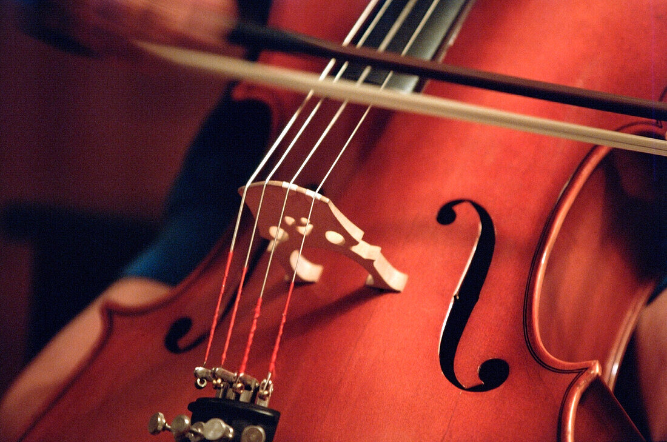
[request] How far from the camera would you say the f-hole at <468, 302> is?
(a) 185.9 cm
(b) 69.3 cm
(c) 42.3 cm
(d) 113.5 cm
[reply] c
